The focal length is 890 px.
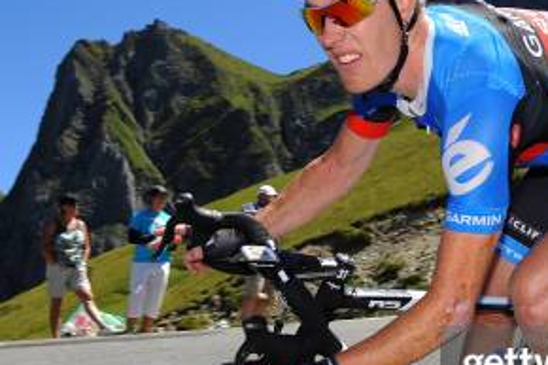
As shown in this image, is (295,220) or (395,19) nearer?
(395,19)

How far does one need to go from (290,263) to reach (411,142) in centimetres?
7287

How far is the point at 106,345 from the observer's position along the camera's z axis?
9311 mm

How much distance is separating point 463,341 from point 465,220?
84cm

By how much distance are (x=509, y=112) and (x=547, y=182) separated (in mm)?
999

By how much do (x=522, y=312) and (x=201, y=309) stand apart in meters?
36.3

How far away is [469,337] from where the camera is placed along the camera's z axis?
3.22 metres

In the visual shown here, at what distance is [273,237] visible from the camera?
322 cm

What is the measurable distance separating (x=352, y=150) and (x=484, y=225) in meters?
1.10

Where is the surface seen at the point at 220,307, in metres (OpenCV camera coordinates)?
(-2.32, 5.39, 38.48)

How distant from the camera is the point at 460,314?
262cm

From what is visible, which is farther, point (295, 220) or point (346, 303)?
point (295, 220)

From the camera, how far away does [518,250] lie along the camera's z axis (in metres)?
3.49

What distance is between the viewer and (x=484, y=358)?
317 cm

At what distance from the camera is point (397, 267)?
95.7 feet

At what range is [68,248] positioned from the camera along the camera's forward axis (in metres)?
12.3

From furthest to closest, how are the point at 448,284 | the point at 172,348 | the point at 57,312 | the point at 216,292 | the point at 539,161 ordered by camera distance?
the point at 216,292, the point at 57,312, the point at 172,348, the point at 539,161, the point at 448,284

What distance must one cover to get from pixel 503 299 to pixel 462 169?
88 centimetres

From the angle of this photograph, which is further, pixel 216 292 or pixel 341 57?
pixel 216 292

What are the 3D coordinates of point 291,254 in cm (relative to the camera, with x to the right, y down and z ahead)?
(6, 23, 280)

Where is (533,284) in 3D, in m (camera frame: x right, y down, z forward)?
(0.90, 0.35, 3.01)

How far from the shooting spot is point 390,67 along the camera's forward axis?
290 cm

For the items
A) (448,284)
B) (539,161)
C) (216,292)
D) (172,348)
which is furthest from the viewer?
(216,292)
